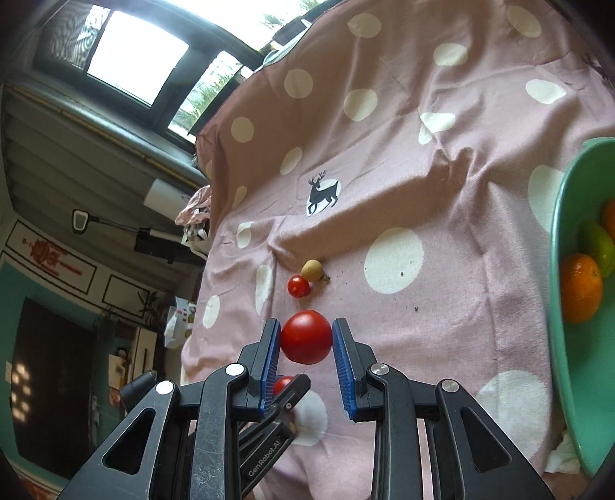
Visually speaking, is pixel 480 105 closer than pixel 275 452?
No

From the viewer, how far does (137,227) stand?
127.5 centimetres

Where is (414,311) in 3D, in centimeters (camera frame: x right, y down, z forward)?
(9.3, 4.1, 18.7)

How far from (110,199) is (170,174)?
1.834ft

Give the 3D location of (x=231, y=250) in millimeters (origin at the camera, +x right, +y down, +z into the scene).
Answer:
(-163, -29, 496)

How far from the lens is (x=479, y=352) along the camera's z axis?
0.409 feet

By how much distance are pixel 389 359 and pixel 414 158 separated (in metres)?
0.21

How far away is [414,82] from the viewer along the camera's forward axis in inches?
10.46

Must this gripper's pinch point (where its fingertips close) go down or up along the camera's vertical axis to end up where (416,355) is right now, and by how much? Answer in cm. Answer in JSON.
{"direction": "down", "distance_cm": 3.8}

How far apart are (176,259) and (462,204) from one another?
1.46 metres

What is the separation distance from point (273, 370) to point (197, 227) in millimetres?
721

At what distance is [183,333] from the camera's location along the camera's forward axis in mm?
930

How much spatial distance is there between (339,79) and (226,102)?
11.70 inches

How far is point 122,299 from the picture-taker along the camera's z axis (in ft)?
5.82

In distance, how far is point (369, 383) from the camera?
0.08 m

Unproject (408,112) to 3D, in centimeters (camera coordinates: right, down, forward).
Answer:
(15.0, -22.3, 27.5)

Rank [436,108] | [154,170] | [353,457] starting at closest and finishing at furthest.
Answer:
[353,457], [436,108], [154,170]

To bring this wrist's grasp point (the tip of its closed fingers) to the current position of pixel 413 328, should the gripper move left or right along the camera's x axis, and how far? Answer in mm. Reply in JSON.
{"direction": "right", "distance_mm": 89}

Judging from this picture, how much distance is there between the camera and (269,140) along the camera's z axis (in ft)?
1.64

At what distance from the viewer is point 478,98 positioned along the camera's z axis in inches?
7.52

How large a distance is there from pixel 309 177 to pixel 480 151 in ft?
0.95

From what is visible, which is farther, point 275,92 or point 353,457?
point 275,92

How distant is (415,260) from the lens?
0.679 ft

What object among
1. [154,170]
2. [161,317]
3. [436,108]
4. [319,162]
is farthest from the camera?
[161,317]

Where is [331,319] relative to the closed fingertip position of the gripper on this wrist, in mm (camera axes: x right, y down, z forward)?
(25, 24, 122)

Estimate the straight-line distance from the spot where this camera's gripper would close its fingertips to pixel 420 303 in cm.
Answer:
11.3

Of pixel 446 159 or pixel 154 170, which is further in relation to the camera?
pixel 154 170
